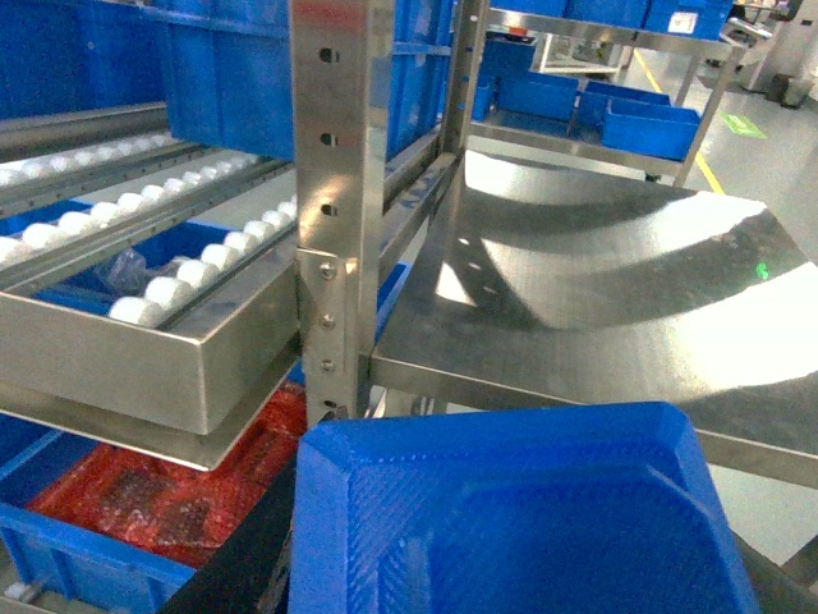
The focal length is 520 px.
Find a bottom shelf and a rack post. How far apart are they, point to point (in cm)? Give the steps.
Bottom shelf: at (141, 366), depth ≈ 28.6 cm
Rack post: at (335, 193), depth ≈ 34.6 cm
Gap across the image ≈ 14.8 cm
Depth gap = 34.6 − 28.6 = 6.0 cm
Total distance = √(gap across the image² + depth gap²) = √(14.8² + 6.0²) = 16.0 cm
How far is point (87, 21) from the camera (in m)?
0.738
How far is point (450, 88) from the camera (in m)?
0.906
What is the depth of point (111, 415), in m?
0.336
